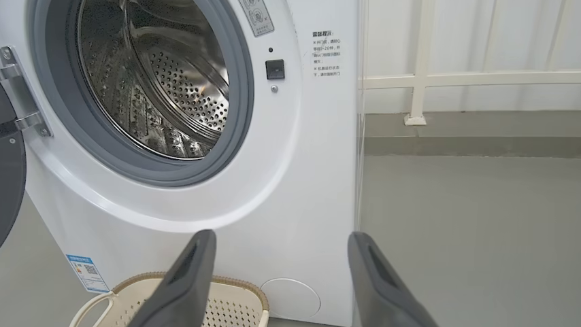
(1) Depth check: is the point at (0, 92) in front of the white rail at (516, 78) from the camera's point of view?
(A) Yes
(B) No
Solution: A
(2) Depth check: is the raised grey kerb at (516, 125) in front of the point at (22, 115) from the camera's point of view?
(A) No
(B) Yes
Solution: A
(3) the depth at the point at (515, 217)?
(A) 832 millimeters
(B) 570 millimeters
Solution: A
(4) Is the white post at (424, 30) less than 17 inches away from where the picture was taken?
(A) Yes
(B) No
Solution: B
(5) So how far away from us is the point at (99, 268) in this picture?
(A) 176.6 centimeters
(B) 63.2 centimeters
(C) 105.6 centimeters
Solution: B
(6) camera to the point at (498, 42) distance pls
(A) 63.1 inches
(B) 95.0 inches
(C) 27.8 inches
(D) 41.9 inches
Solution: D
